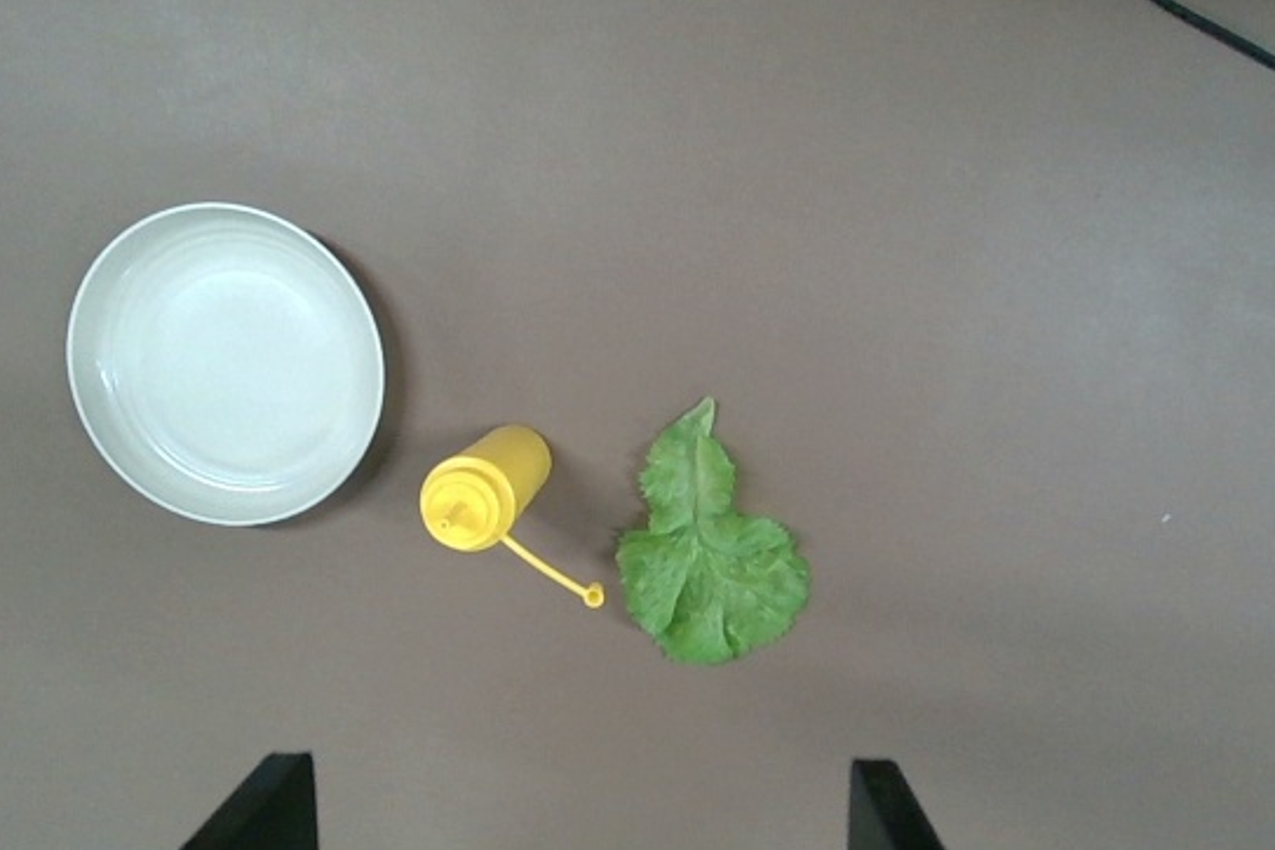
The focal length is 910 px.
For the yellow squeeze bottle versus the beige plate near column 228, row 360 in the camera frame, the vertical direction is down.
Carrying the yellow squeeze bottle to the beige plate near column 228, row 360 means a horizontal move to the left in the frame.
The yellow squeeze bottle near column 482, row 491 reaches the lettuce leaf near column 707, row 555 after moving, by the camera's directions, 116 millimetres to the right, 46 millimetres down and 140 millimetres forward.
